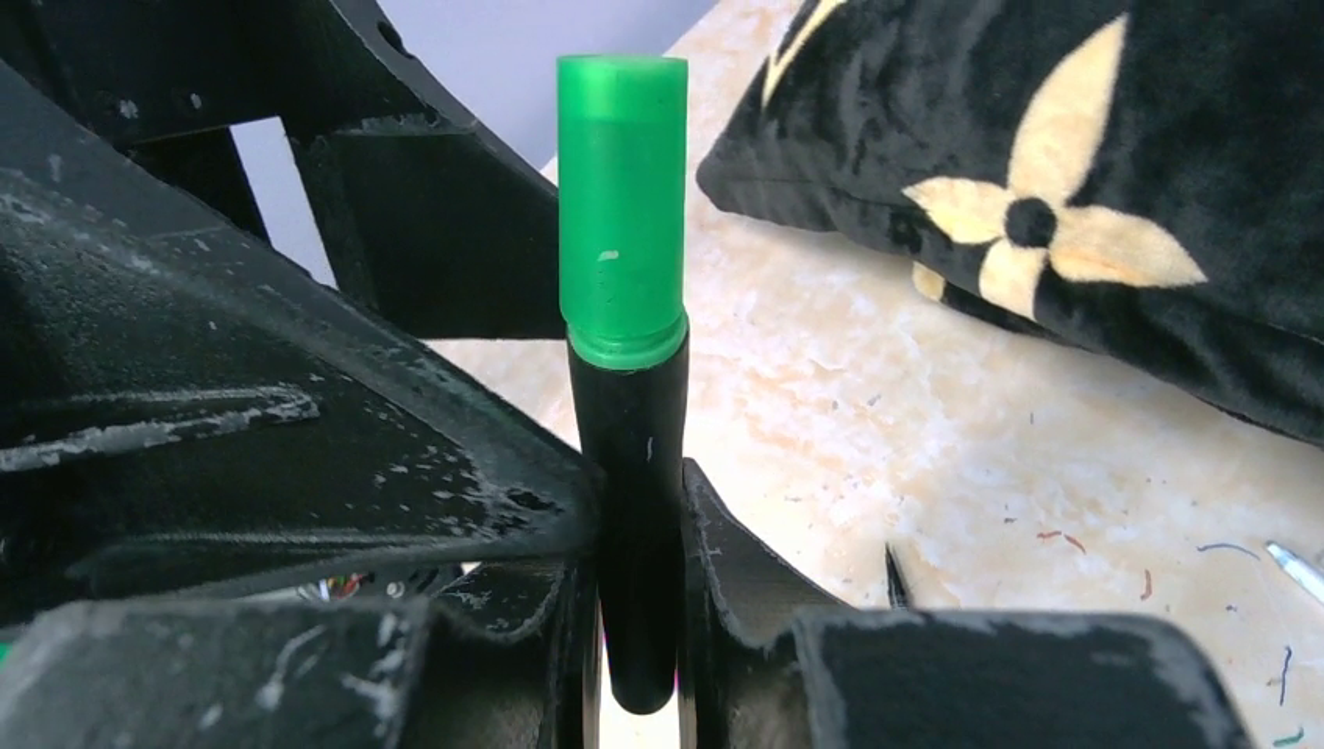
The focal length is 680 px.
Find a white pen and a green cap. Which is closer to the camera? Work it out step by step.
White pen: pixel (1293, 562), depth ≈ 29.4 cm
Green cap: pixel (619, 92), depth ≈ 6.9 cm
Comparison: 6.9 < 29.4
Closer: green cap
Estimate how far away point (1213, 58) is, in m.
0.233
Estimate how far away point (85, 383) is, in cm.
7.5
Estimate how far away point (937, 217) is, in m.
0.357
